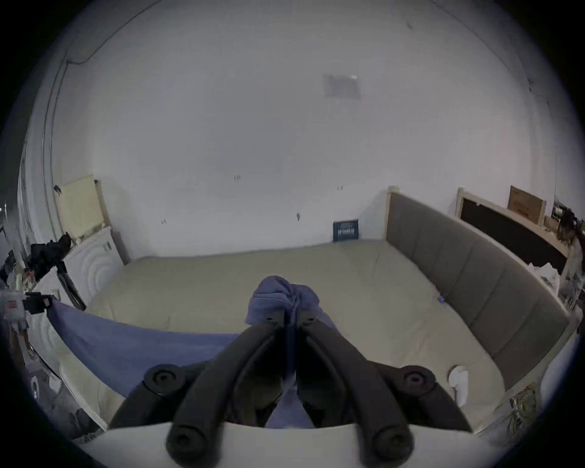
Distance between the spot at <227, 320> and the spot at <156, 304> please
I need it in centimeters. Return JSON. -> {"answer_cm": 42.1}
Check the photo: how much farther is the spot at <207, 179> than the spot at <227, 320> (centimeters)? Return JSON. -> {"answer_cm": 36.7}
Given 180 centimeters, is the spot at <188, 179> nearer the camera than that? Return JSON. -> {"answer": true}
